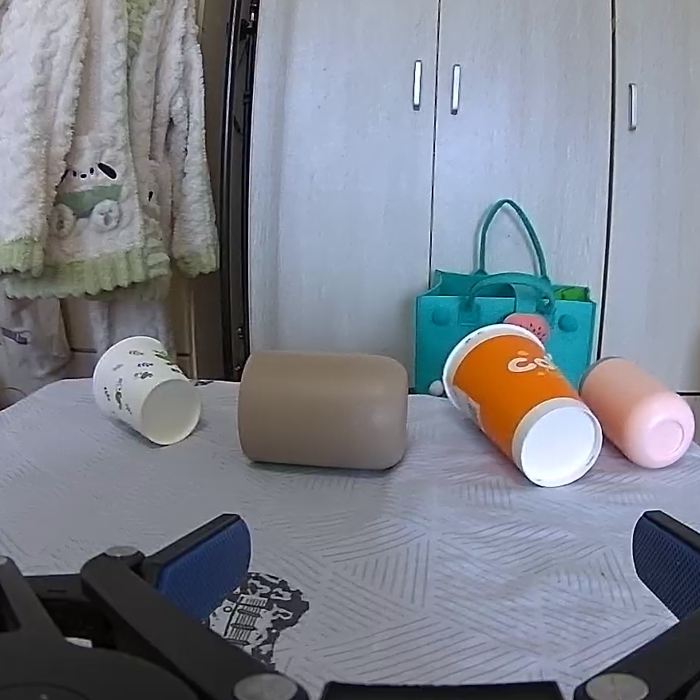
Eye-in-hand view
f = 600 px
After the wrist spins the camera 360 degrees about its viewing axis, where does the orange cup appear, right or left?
right
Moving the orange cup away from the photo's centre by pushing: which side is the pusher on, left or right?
left
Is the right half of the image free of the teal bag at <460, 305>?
no
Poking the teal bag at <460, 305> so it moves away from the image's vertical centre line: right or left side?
left
